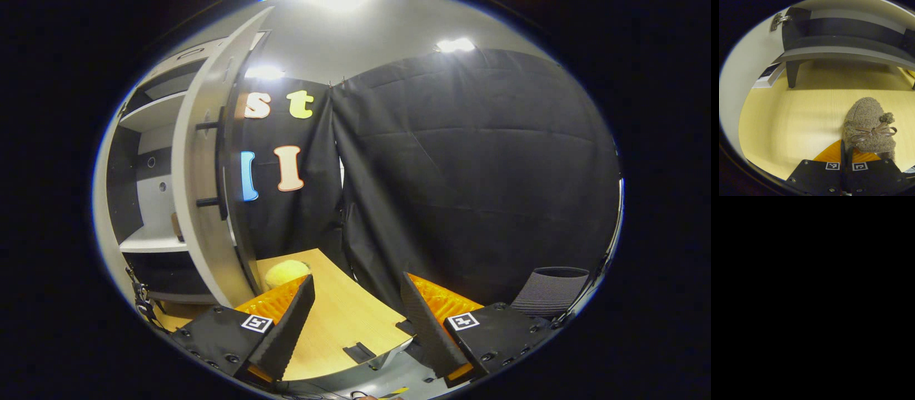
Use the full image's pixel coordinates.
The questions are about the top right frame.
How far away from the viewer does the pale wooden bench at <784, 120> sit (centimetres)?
Roughly 20.0cm from the viewpoint.

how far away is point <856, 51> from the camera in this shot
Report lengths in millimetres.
Roughly 134mm from the viewpoint.

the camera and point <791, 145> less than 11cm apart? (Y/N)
N

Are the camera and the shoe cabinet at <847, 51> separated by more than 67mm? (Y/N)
Y

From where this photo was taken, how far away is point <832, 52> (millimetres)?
Point <832, 52> sits about 135mm away.

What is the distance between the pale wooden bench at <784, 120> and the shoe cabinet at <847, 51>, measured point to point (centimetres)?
Around 21.8cm.

